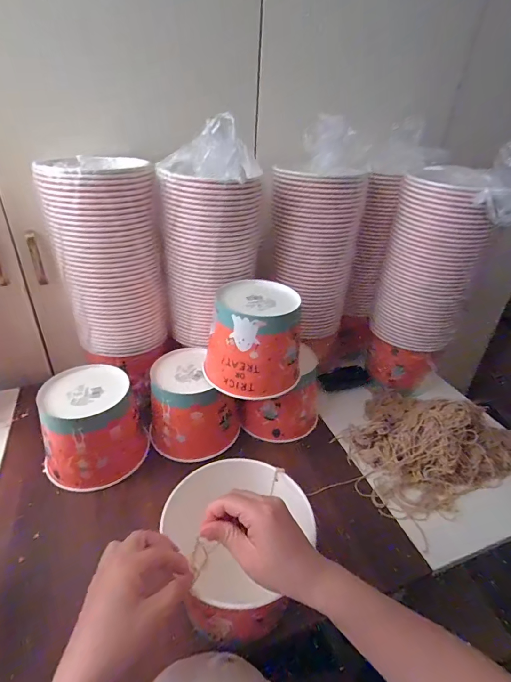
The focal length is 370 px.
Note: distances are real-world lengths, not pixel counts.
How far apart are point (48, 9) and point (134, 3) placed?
0.158 m

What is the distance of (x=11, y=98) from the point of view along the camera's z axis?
2.374ft

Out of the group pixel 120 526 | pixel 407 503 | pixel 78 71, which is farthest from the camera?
pixel 78 71

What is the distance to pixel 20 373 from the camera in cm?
79.0

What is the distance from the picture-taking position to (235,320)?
0.517 metres

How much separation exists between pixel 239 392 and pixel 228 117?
1.217ft

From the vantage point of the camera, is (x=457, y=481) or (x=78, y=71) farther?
(x=78, y=71)

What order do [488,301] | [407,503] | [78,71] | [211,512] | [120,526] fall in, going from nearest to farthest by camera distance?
[211,512], [120,526], [407,503], [488,301], [78,71]

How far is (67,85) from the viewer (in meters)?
0.748

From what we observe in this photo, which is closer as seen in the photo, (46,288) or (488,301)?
(488,301)

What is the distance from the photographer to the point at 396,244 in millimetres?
726

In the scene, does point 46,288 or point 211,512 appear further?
point 46,288

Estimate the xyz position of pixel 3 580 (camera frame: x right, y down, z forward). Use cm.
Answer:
(-31.5, 29.9, 45.8)

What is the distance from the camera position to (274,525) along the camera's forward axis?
0.310 metres

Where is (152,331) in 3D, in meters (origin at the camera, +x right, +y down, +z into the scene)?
(-0.189, -0.017, 0.671)

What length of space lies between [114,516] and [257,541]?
1.052 ft

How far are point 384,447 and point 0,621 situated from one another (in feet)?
1.905

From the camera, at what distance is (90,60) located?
2.418 feet

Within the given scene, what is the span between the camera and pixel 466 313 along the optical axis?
70.3 cm

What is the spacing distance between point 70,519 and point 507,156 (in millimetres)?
806

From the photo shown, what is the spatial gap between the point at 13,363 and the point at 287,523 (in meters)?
0.718

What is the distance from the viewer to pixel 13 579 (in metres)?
0.462

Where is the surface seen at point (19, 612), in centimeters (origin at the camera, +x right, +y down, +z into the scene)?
(-27.8, 32.1, 43.3)
